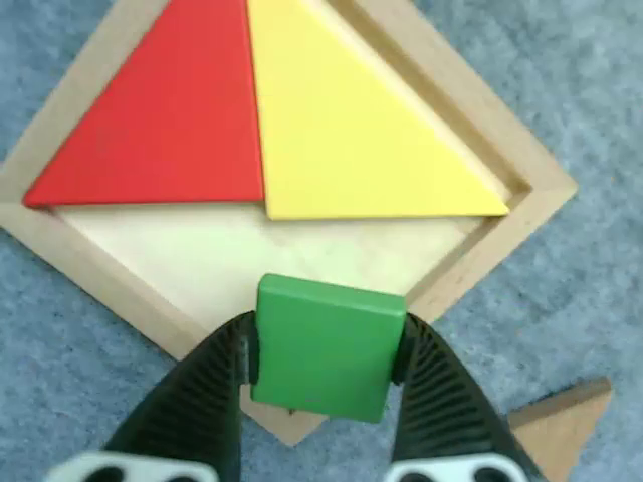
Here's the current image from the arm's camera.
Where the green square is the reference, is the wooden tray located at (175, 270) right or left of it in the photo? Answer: left
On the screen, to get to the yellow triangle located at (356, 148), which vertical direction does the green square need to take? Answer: up
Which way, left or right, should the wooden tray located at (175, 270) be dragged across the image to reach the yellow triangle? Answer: right
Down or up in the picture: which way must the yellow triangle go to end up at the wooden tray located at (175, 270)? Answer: down
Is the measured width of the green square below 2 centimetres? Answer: no
